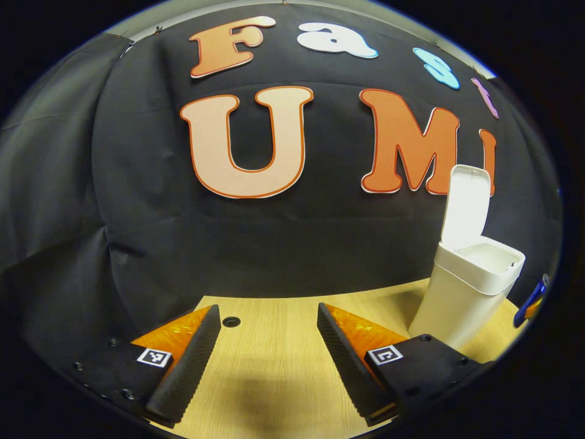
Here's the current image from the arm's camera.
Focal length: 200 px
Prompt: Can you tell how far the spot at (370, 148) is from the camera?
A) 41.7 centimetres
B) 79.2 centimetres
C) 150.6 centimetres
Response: A

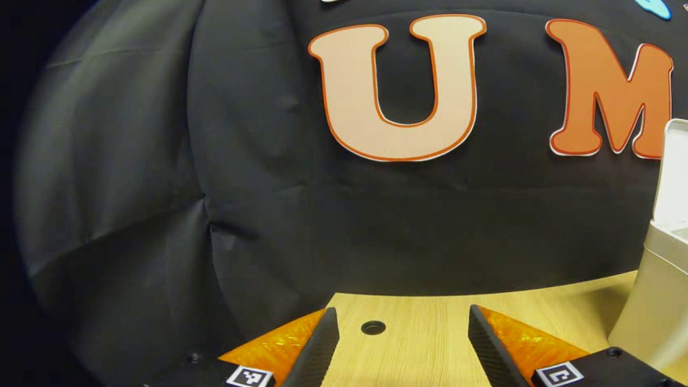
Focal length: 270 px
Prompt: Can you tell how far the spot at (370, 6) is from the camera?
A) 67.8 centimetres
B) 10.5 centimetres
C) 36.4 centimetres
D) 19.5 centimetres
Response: C

